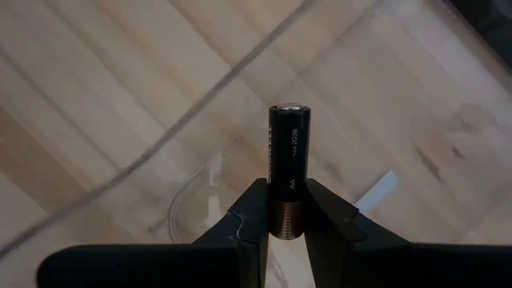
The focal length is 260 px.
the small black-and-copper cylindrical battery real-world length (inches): 2
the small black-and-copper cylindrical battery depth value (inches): 3
